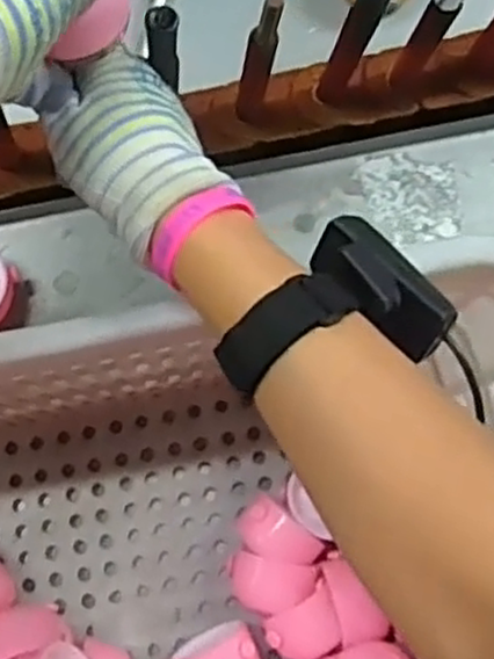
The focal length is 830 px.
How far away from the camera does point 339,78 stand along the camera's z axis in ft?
1.634

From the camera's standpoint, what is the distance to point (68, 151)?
38.4 centimetres

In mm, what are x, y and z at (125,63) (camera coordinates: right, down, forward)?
(-59, -130, 391)

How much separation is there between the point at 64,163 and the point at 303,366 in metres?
0.149

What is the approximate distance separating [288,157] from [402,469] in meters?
0.268

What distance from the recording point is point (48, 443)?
2.184ft

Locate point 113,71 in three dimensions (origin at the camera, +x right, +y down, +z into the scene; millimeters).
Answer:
(-65, -126, 389)

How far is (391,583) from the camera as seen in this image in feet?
1.081

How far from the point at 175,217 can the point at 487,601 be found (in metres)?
0.189

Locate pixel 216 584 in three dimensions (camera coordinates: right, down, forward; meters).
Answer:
(-0.026, 0.189, 0.657)

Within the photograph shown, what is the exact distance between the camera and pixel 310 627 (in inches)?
23.64

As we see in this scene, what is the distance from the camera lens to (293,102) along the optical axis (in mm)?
529

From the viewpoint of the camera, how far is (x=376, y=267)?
37.5 cm

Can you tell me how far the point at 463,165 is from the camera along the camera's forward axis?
0.554 meters

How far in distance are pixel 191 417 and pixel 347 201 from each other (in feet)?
0.743

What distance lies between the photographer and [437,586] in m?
0.316
